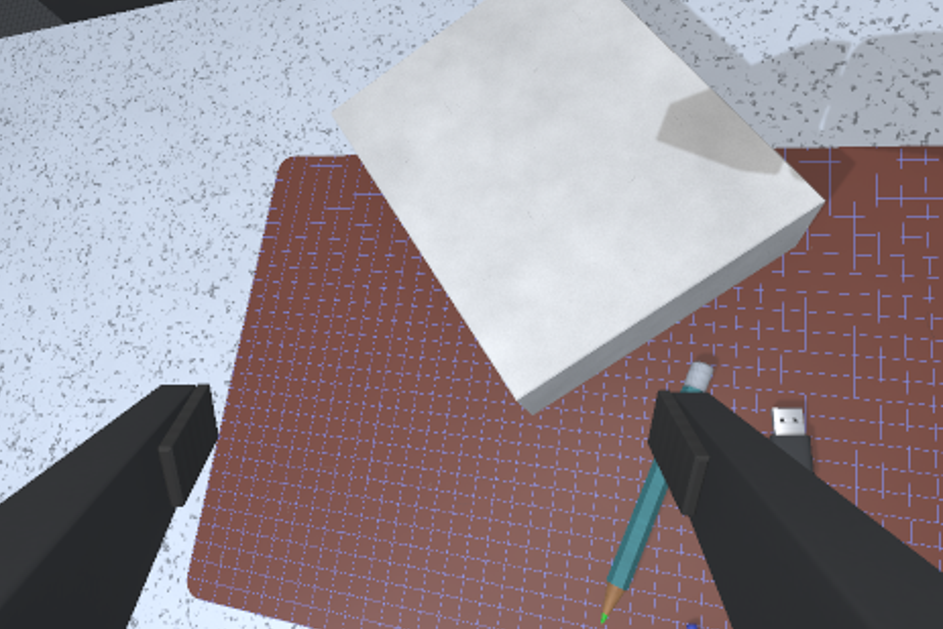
> The plug located at 793,436 - up or down from the tool axis in the wrist image?
down
> Gripper pointing at the box located at 571,178 with under 2 inches of offset from its axis? Return a boolean.
false
> lateral/vertical alignment correction for the pencil located at 646,511
Roughly is fine. Don't use digits.
four inches right and six inches down
> Can you tell which is nearer the fingertips, the point at 548,216 or the point at 273,473?
the point at 548,216
> Does aligning the hand with the plug located at 793,436 involve moving right? Return a boolean.
true
> Moving forward 3 inches along where it's aimed, does the hand stay short of the box located at 571,178? Return a boolean.
true
> Tool tip moves 3 inches along its heading. Still short of the pencil located at 646,511 afterwards? Return a boolean.
true
> Teleop check — nudging the hand 10 inches forward, would it still be short of the plug located at 793,436? Return a boolean.
false
